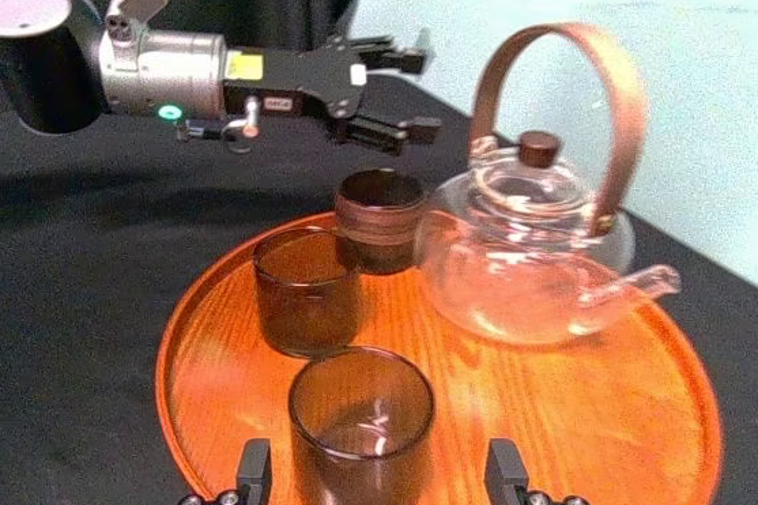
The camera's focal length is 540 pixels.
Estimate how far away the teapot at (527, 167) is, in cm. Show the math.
Actual size: about 18.7 cm
Endpoints: (503, 43), (561, 341)
Size in the image = sqrt((561 - 503)^2 + (341 - 43)^2) = 304 px
Depth = focal length * actual size / size in the image = 540 * 18.7 / 304 = 33.2 cm
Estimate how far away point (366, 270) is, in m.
0.411
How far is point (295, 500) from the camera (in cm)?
26.0
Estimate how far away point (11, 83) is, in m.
0.340
